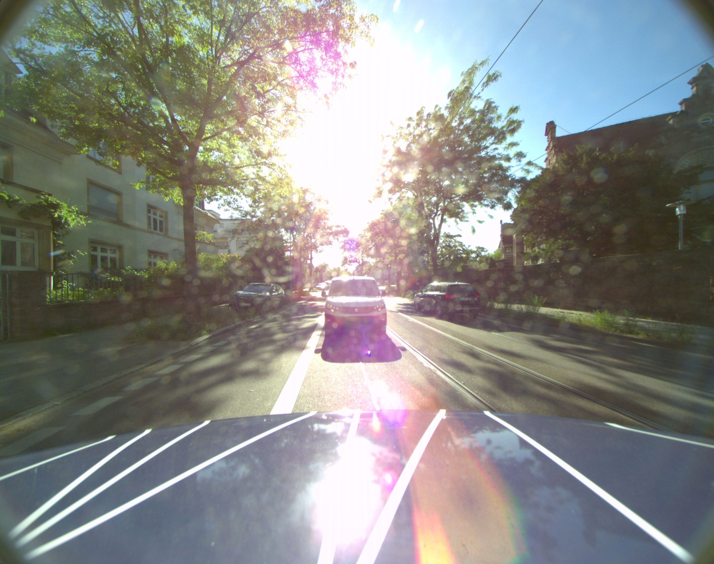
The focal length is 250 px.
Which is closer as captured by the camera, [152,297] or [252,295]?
[152,297]

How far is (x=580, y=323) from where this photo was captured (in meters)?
7.89

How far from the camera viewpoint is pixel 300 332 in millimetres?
8750

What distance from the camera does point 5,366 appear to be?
16.2 ft

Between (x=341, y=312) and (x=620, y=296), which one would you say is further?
(x=620, y=296)

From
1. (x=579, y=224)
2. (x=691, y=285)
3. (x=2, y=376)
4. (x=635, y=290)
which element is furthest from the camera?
(x=579, y=224)

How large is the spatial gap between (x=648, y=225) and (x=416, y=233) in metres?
31.3

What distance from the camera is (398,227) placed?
101 feet

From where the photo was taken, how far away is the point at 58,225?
11.1 metres

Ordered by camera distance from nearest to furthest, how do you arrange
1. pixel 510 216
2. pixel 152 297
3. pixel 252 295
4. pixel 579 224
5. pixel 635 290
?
pixel 635 290 < pixel 152 297 < pixel 252 295 < pixel 579 224 < pixel 510 216

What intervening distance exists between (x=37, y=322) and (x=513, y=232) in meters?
24.1

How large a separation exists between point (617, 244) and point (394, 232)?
61.6ft

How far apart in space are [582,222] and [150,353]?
1965 cm

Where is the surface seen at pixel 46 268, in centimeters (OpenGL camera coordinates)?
(-1266, 65, -1016)

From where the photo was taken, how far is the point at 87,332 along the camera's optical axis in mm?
7983

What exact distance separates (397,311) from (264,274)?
20580 mm

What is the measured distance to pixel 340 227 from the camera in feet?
145

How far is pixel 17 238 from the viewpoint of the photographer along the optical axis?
37.3 ft

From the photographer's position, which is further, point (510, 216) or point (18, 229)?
point (510, 216)

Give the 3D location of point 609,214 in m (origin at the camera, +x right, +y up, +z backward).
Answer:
(13.44, 3.76, -13.44)

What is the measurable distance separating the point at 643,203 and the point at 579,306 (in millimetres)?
6410

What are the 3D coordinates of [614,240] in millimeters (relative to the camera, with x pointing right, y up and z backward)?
(14336, 2468, -14031)

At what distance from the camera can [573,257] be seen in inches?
441
